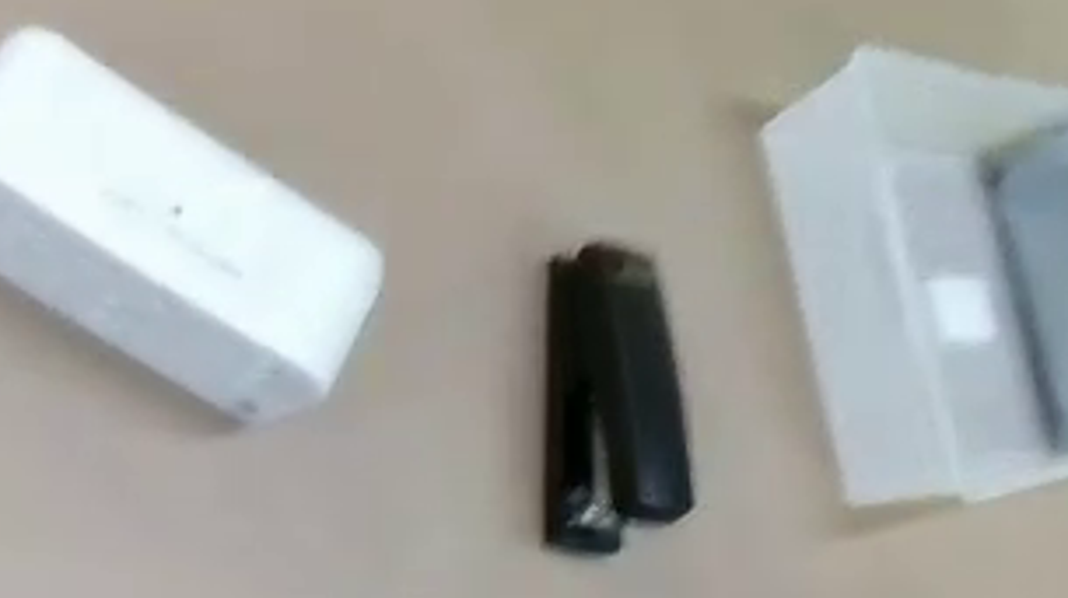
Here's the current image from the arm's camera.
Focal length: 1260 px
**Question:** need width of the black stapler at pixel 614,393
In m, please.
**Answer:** Approx. 0.052 m

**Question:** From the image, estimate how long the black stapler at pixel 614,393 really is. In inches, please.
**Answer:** Approx. 4.7 in

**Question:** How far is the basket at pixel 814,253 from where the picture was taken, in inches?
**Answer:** Approx. 23.6 in

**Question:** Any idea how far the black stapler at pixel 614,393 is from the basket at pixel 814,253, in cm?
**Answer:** Approx. 17.0 cm

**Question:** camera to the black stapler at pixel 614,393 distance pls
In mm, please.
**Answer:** Approx. 466 mm

